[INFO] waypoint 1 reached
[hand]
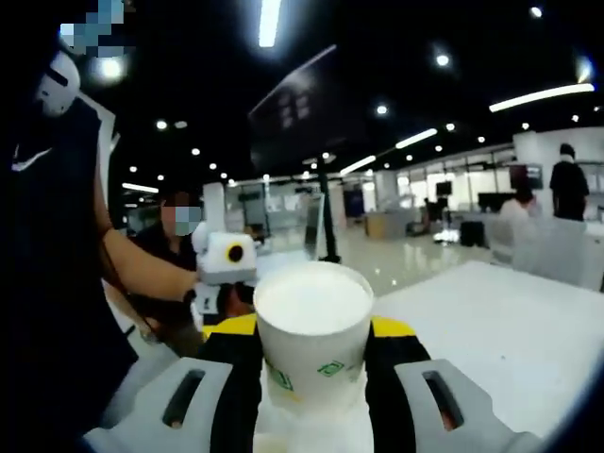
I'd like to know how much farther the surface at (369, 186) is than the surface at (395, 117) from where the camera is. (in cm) 255 cm
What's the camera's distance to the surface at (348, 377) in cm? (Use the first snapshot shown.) 8 cm
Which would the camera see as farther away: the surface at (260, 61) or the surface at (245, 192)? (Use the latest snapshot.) the surface at (245, 192)
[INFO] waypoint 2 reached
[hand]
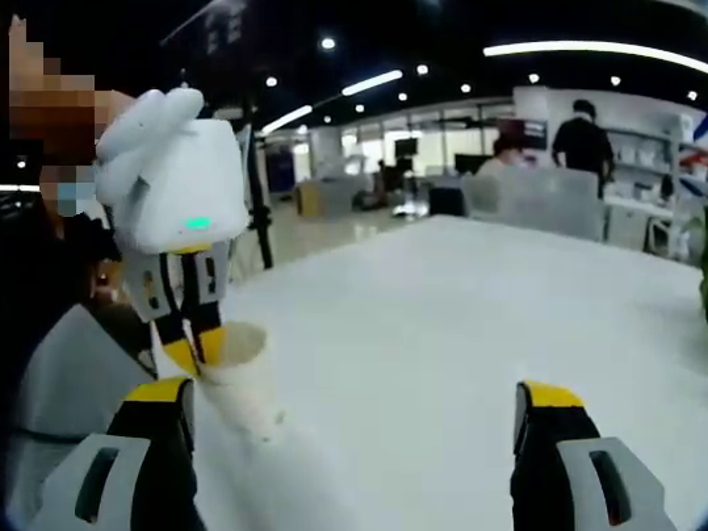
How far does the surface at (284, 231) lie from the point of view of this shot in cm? 500 cm
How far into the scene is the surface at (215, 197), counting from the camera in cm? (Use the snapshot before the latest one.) 660 cm
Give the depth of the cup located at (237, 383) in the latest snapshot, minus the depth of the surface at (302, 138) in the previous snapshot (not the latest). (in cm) -42 cm
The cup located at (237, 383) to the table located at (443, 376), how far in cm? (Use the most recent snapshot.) 25 cm
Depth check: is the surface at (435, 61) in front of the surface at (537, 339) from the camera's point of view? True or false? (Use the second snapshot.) false
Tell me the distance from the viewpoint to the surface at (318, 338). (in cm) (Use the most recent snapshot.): 43 cm
